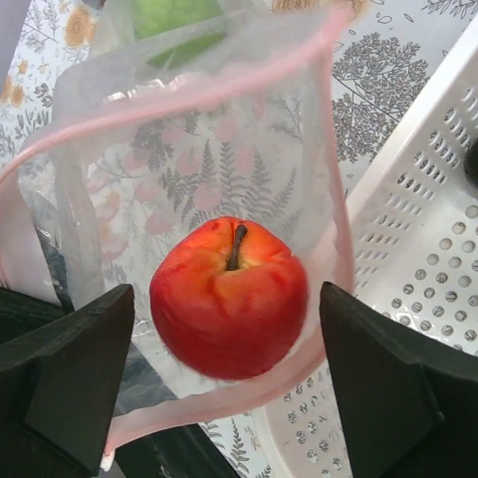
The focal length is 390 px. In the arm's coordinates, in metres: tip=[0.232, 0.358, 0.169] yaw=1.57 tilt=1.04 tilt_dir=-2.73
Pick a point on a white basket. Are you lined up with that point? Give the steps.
White basket: at (452, 263)
Where the gripper would land if it went straight down: (226, 293)
Offset right in the picture ≈ 0.063 m
Offset up in the picture ≈ 0.011 m
Picture right, in the arm's axes = (cos(yaw), sin(yaw)) = (cos(1.57), sin(1.57)) = (0.001, 1.000)
Picture up, in the arm's axes = (-sin(yaw), cos(yaw)) = (-1.000, 0.001)
Move = offset right × picture right + offset up × picture up = 0.063 × (0.001, 1.000) + 0.011 × (-1.000, 0.001) = (-0.011, 0.063) m
Target = tip + move = (0.232, 0.358) + (-0.011, 0.063) = (0.221, 0.421) m
Length of the move = √((-0.011)² + 0.063²) = 0.064 m
Lined up (within 0.02 m)? 0.064 ≥ 0.02, so no
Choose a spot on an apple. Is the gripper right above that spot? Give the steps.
Apple: at (228, 291)
Where the gripper would land if it went straight down: (226, 293)
Offset right in the picture ≈ 0.010 m
Offset up in the picture ≈ 0.002 m
Picture right, in the arm's axes = (cos(yaw), sin(yaw)) = (cos(1.57), sin(1.57)) = (0.001, 1.000)
Picture up, in the arm's axes = (-sin(yaw), cos(yaw)) = (-1.000, 0.001)
Move = offset right × picture right + offset up × picture up = 0.010 × (0.001, 1.000) + 0.002 × (-1.000, 0.001) = (-0.002, 0.010) m
Target = tip + move = (0.232, 0.358) + (-0.002, 0.010) = (0.230, 0.368) m
Length of the move = √((-0.002)² + 0.010²) = 0.010 m
Lined up (within 0.02 m)? 0.010 < 0.02, so yes
